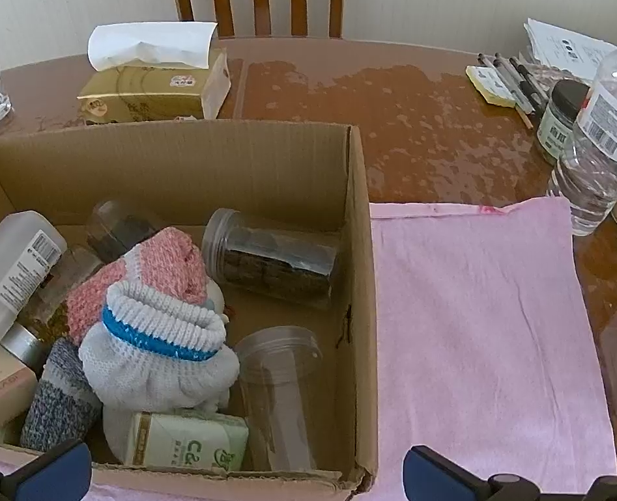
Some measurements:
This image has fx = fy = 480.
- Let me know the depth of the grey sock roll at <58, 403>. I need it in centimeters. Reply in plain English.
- Seen from the camera, the grey sock roll at <58, 403> lies at a depth of 24.2 centimeters.
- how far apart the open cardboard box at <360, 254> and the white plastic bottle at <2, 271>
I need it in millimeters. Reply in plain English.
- The direct distance between the open cardboard box at <360, 254> and the white plastic bottle at <2, 271> works out to 220 millimeters.
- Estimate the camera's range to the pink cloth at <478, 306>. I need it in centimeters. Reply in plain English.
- In camera coordinates, the pink cloth at <478, 306> has a depth of 35.4 centimeters.
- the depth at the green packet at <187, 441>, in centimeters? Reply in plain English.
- Looking through the camera, the green packet at <187, 441> is about 23.6 centimeters away.
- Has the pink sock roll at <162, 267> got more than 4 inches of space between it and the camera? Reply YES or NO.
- YES
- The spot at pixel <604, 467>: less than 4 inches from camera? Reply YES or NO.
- NO
